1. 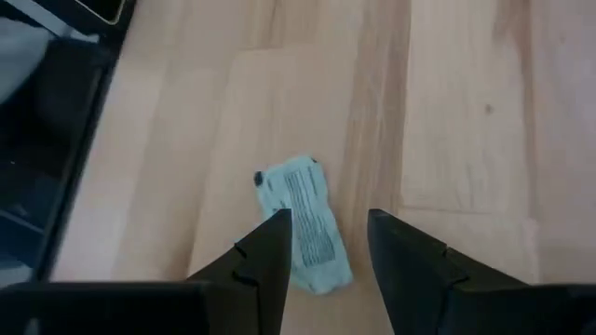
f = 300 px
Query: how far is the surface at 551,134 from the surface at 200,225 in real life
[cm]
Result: roughly 15.1 cm
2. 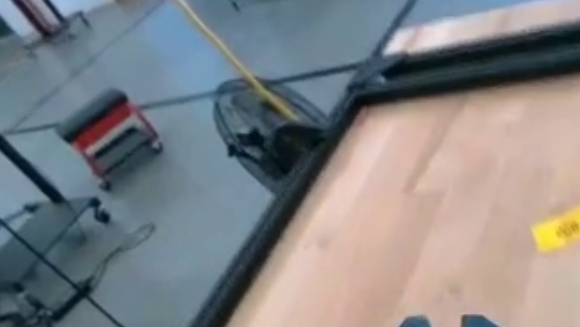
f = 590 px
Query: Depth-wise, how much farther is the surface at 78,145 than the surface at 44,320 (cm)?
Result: Roughly 83.7 cm.
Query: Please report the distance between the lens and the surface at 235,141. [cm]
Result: It's roughly 210.6 cm from the lens.
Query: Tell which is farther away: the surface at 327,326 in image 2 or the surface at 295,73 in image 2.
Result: The surface at 295,73 in image 2, by depth.
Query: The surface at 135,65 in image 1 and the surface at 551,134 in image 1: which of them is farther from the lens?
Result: Farther: the surface at 135,65 in image 1
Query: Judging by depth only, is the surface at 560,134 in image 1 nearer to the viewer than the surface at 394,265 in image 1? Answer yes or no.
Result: No.
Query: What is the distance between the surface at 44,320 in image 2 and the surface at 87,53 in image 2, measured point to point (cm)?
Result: roughly 370.2 cm
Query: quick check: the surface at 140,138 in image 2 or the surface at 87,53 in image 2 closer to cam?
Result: the surface at 140,138 in image 2
